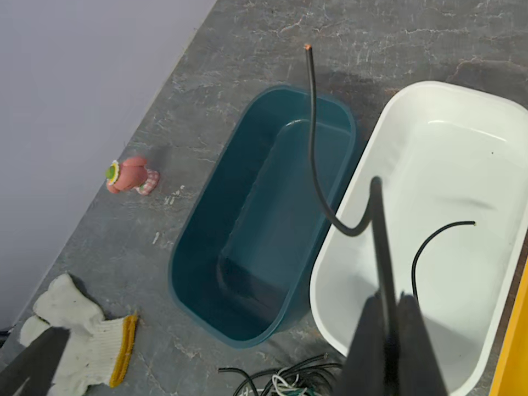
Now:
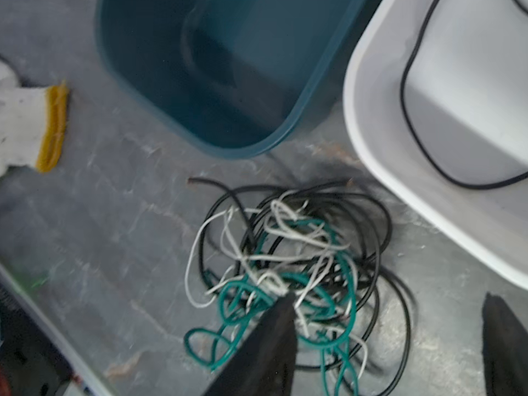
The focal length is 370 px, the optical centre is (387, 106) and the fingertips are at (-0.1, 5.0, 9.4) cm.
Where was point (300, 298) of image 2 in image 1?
out of view
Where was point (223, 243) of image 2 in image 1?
out of view
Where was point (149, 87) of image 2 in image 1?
[198, 306]
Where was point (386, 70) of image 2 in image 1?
[340, 272]
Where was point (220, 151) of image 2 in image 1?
[239, 343]
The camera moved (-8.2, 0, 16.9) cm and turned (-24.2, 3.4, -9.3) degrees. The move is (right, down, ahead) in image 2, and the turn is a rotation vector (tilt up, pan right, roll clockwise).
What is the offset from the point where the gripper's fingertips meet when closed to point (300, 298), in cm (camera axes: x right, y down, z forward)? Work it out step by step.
In image 1: out of view, so can't triangulate
Depth ≈ 20.6 cm
Right of the camera ≈ -4.9 cm
Down from the camera ≈ 10.0 cm
Offset = (right, down, depth) - fingertips = (-4.9, 10.0, 20.6) - (-0.1, 5.0, 9.4) = (-4.8, 5.0, 11.2) cm
Between the fingers? no
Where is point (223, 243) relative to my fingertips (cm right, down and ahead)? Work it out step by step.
In image 1: out of view, so can't triangulate
Depth ≈ 27.7 cm
Right of the camera ≈ -12.4 cm
Down from the camera ≈ 9.6 cm
Offset = (right, down, depth) - fingertips = (-12.4, 9.6, 27.7) - (-0.1, 5.0, 9.4) = (-12.3, 4.6, 18.3) cm
Between the fingers? no
